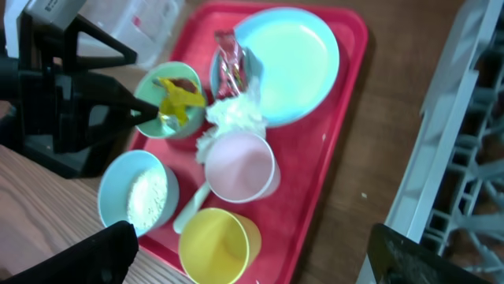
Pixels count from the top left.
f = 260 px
What is the vertical displacement of the pale blue plate at x=287, y=38 from the gripper axis in the tool frame? Answer in cm. Answer in a sentence.
=> In the tool frame, the up-or-down offset from the tool line to the pale blue plate at x=287, y=38 is 5.3 cm up.
how much to nudge the hand left or right for the bowl at x=137, y=161
Answer in cm. Answer in a sentence.
=> The off-center distance of the bowl at x=137, y=161 from the gripper centerline is 16.8 cm left.
how much up/down does the arm need to go, in the end effector's frame, to face the red wrapper at x=231, y=67 straight on
Answer in cm. Answer in a sentence.
=> The TCP, moving up or down in the tool frame to center on the red wrapper at x=231, y=67, needs to go 1.7 cm up.
How far are you from the yellow cup at x=219, y=244? Measure from the fingertips. Answer in cm. Answer in a sentence.
=> The yellow cup at x=219, y=244 sits 24.7 cm from the gripper's fingertips.
What forward distance along the gripper's pointing direction separates the fingertips from the pale blue plate at x=287, y=38? Answer in cm. Answer in a sentence.
=> Along the gripper's pointing direction, the pale blue plate at x=287, y=38 lies ahead of the fingertips by 34.0 cm.
